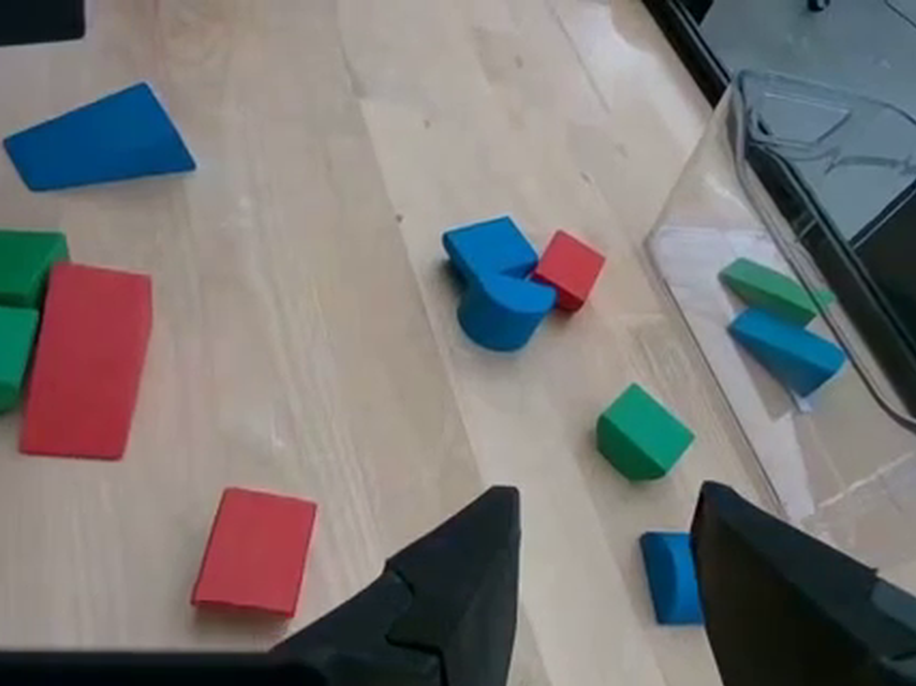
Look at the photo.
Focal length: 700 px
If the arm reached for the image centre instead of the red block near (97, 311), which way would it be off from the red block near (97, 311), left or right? right
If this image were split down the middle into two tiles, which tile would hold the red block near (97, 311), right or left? left
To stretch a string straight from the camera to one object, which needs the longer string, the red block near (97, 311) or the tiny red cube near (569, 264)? the tiny red cube
